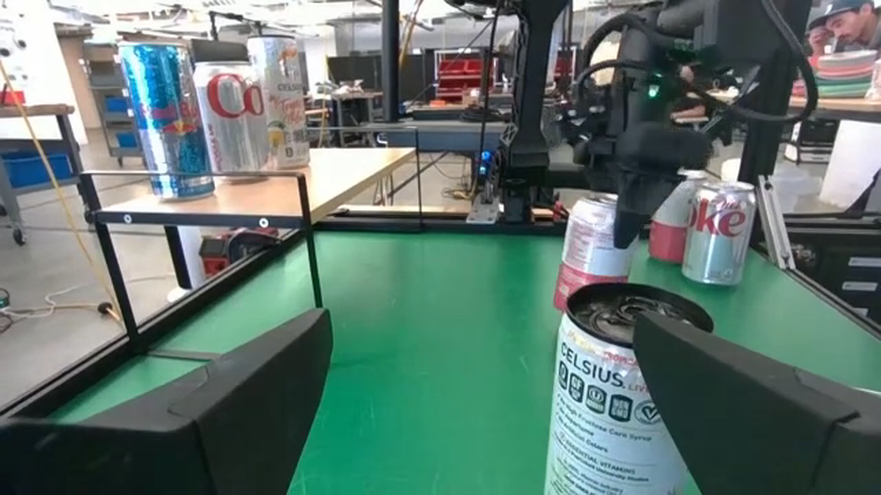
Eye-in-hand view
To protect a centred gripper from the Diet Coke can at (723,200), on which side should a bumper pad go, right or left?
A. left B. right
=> B
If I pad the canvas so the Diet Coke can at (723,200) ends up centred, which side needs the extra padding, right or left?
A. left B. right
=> B
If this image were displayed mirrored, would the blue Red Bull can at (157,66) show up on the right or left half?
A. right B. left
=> A
